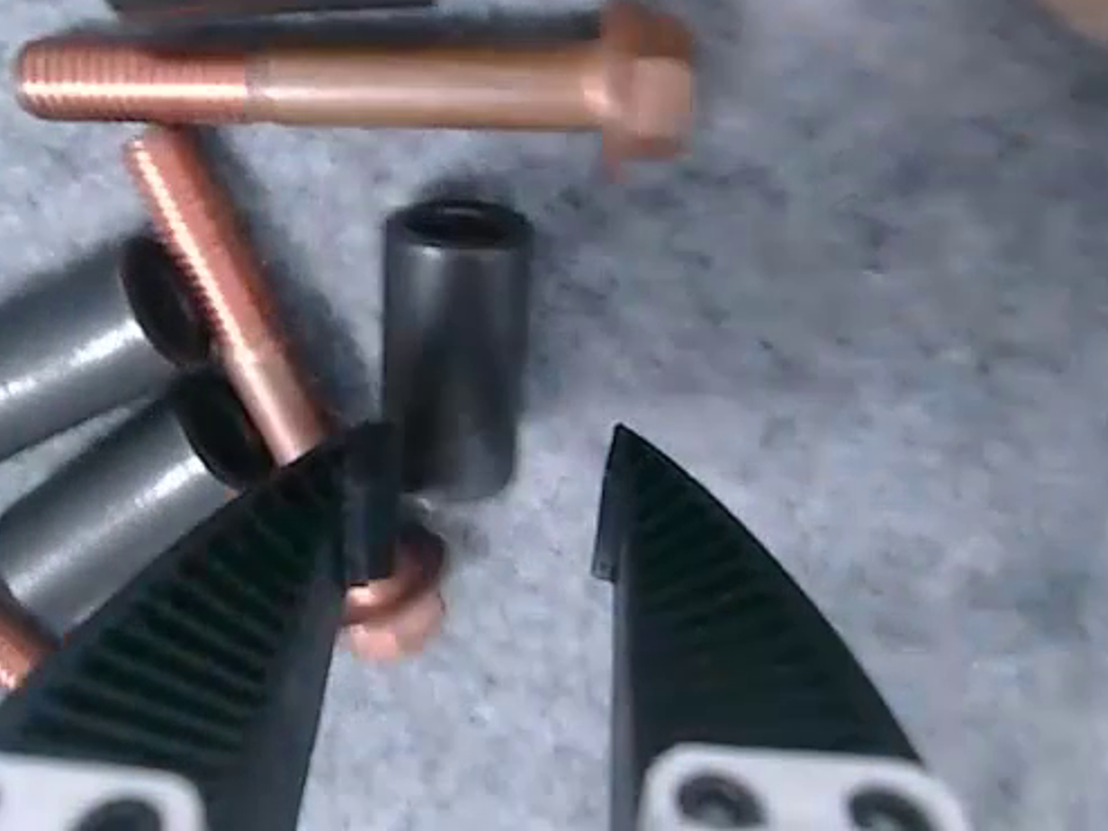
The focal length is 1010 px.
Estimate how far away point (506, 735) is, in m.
0.163
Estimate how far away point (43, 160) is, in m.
0.125
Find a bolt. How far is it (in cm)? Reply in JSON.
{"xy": [621, 84], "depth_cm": 10.6}
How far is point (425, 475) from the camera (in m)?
0.122
